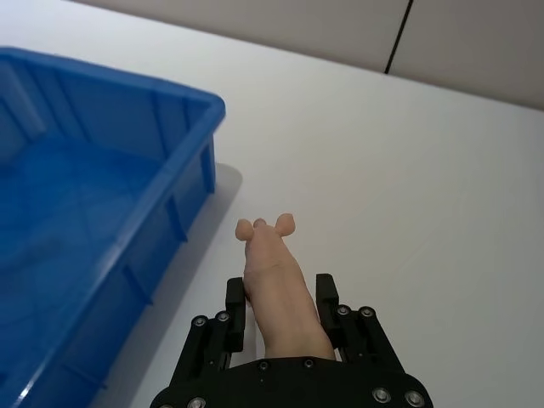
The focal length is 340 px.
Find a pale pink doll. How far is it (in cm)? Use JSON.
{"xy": [274, 275], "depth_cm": 15.6}
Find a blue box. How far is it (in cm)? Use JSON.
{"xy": [128, 93], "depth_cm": 23.0}
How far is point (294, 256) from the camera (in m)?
0.232
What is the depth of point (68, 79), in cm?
23.7
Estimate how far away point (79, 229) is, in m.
0.229
